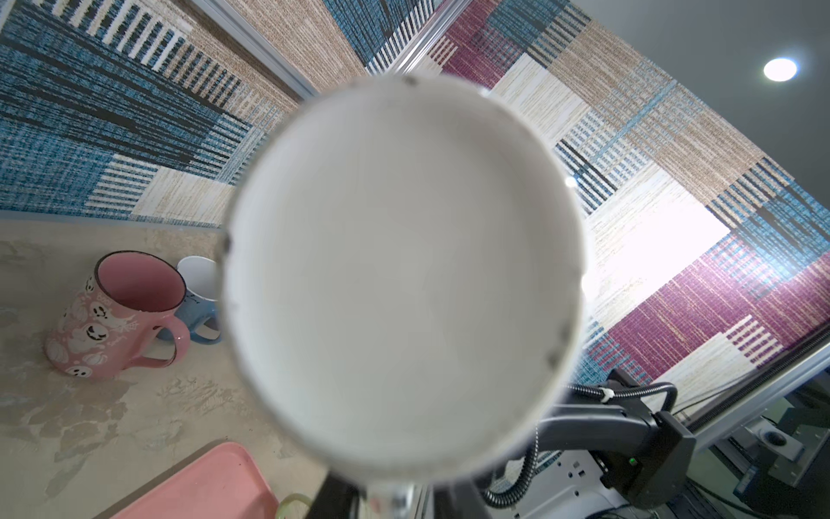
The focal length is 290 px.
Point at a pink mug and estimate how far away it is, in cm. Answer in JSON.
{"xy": [110, 347], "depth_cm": 31.8}
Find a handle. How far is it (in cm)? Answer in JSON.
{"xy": [168, 321], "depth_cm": 33.2}
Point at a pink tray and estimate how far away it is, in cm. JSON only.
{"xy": [220, 487], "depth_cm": 35.6}
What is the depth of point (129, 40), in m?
0.383
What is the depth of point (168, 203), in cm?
59.4
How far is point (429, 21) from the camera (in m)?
0.740
